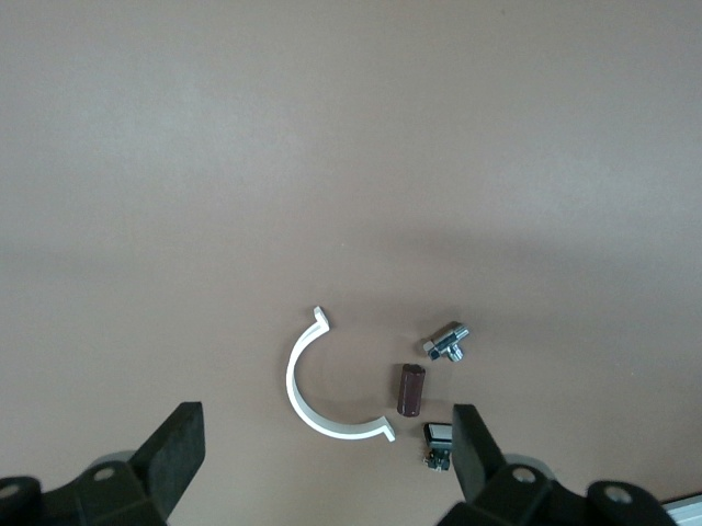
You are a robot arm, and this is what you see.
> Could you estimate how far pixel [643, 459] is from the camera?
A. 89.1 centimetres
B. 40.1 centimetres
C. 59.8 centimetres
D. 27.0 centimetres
C
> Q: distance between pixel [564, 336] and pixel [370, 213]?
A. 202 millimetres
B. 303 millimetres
B
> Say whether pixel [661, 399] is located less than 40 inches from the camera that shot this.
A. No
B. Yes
B
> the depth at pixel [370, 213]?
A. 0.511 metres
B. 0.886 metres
A
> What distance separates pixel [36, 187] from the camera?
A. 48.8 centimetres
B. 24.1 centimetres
A
